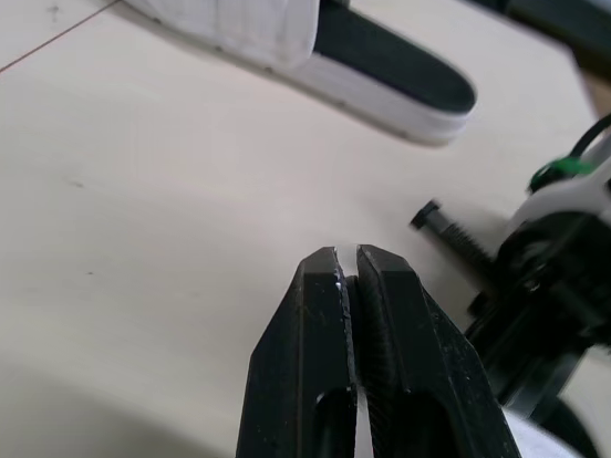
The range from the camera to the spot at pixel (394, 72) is 29 cm.
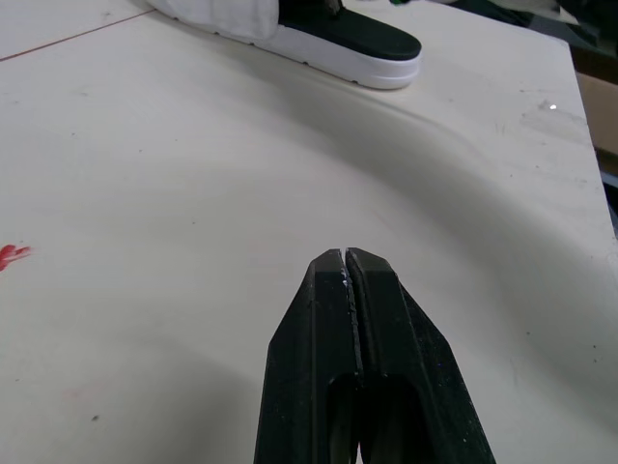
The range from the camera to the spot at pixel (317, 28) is 30 cm.
